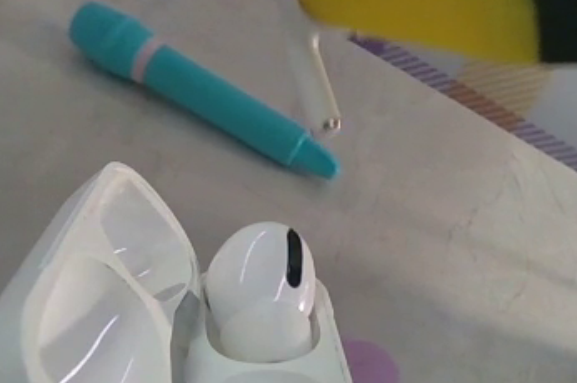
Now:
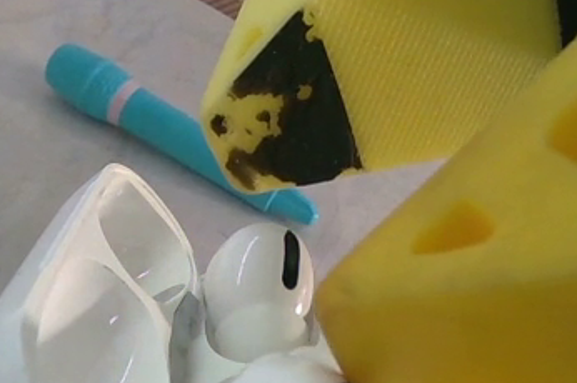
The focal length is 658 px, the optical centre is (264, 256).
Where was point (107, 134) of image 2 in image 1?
[131, 91]
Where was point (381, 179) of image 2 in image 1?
[399, 137]
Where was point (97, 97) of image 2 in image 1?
[121, 54]
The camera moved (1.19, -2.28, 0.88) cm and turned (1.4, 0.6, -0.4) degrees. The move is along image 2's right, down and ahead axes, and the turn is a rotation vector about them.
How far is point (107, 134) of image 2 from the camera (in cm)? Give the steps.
In image 1: (131, 91)
Lens distortion: small
With the camera's turn undone = (131, 91) rotated by (-1.4, -0.6, 0.4) degrees = (126, 107)
Parallax in y = 107 − 134 = -27 px
Pixels from centre = 107 − 256 = -149 px
Depth = (focal length × move down − pixels from centre × move ahead) ÷ parallax = (658 × (-2.28) − (-149) × 0.88) ÷ (-27) = (-1500.24 − (-131.12)) ÷ (-27) = -1369.12 ÷ (-27) = 50.7 cm
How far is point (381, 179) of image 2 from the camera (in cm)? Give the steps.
In image 1: (399, 137)
Lens distortion: small
With the camera's turn undone = (399, 137) rotated by (-1.4, -0.6, 0.4) degrees = (392, 155)
Parallax in y = 155 − 179 = -24 px
Pixels from centre = 155 − 256 = -101 px
Depth = (focal length × move down − pixels from centre × move ahead) ÷ parallax = (658 × (-2.28) − (-101) × 0.88) ÷ (-24) = (-1500.24 − (-88.88)) ÷ (-24) = -1411.36 ÷ (-24) = 58.8 cm
